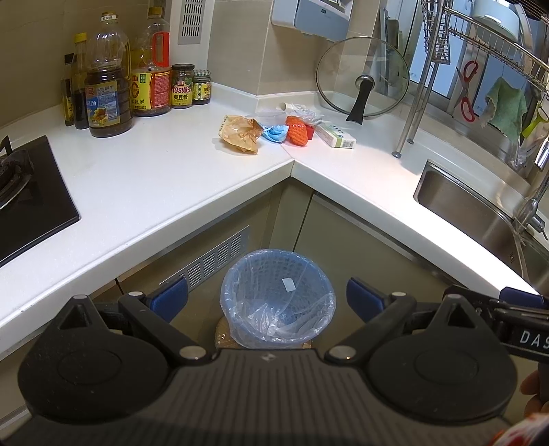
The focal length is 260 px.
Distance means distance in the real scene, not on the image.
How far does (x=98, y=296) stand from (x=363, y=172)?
52.7 cm

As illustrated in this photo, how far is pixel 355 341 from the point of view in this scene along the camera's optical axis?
65mm

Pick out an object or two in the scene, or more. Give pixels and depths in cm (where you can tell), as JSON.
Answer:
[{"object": "blue scrap", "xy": [275, 133], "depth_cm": 52.8}, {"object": "orange foam net", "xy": [297, 130]}, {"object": "small white box", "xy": [335, 136], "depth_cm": 57.9}, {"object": "crumpled brown wrapper", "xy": [240, 134], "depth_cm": 45.5}, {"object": "blue bin", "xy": [278, 294], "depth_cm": 68.3}]

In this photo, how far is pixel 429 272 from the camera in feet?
1.336

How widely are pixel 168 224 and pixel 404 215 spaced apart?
0.390 m

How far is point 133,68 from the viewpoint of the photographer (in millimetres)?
490

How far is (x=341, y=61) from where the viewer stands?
85.0 cm

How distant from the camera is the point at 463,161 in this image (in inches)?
27.99

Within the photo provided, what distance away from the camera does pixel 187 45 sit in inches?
23.42

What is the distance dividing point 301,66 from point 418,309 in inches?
31.32

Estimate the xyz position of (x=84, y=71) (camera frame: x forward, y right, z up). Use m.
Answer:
(0.381, -0.398, 0.319)

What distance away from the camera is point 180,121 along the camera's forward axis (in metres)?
0.570

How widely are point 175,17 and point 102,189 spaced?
53.2 centimetres

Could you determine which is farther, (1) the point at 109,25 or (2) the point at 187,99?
(2) the point at 187,99

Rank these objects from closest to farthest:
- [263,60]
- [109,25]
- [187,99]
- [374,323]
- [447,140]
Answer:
[374,323], [109,25], [263,60], [187,99], [447,140]

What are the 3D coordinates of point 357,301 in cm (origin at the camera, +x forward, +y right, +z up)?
(12.4, 4.7, -4.4)

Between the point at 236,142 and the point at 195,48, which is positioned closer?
the point at 236,142

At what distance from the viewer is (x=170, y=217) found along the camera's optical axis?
318mm
